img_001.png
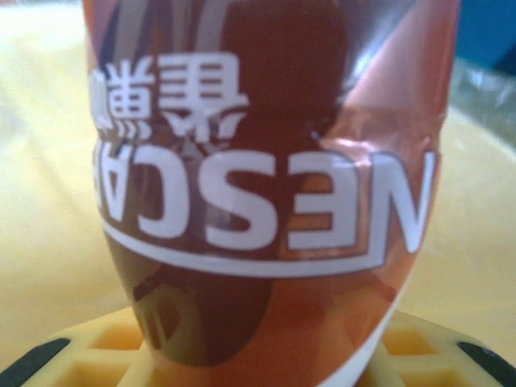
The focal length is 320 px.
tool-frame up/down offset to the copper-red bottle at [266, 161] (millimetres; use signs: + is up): 55
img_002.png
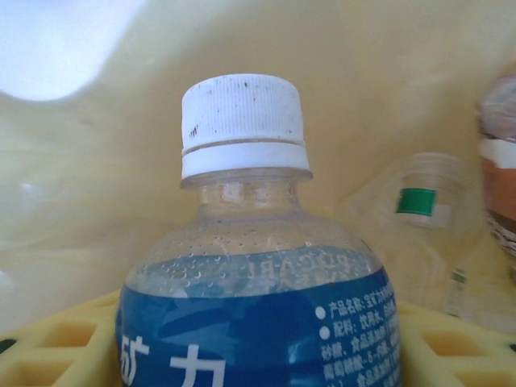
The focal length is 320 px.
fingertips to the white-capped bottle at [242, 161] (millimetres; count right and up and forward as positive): -4, 47, -3
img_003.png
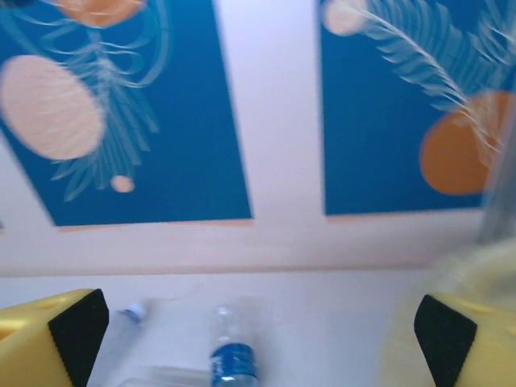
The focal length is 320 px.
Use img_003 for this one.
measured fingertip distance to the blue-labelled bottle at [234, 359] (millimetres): 374
